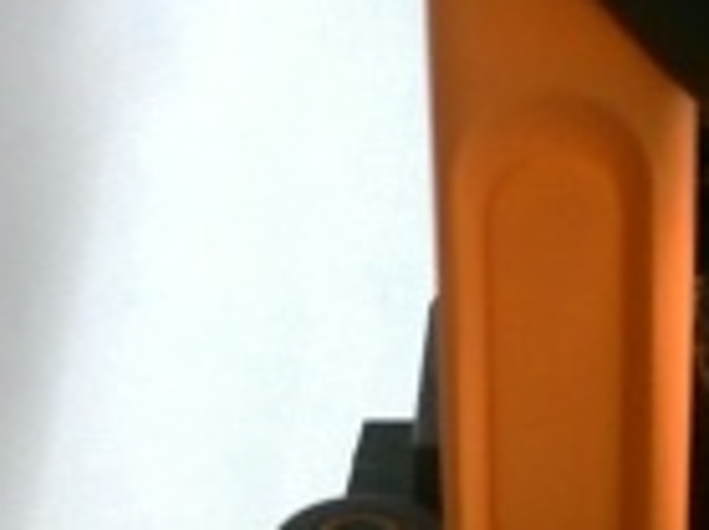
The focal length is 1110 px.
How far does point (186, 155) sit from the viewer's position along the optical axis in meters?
0.256

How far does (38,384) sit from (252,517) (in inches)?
3.54

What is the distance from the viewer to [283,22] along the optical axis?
297 millimetres

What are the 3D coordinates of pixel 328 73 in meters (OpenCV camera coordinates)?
(-0.006, -0.055, 0.323)

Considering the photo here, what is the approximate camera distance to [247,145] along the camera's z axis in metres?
0.281

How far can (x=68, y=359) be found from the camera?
8.59 inches

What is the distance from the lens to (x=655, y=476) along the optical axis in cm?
5.9

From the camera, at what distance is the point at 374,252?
1.167 ft

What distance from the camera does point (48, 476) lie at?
0.700 feet

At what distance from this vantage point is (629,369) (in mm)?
58

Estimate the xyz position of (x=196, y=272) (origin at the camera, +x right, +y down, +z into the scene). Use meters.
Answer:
(-0.035, 0.002, 0.259)

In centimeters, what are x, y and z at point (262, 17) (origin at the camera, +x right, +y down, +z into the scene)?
(-2.2, -6.2, 28.7)

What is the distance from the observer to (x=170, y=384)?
0.821 ft

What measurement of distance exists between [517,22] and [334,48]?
275 millimetres

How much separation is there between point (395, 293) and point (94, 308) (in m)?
0.159
